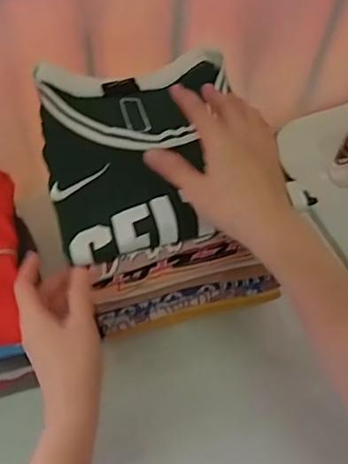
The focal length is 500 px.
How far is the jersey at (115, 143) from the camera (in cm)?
49.0
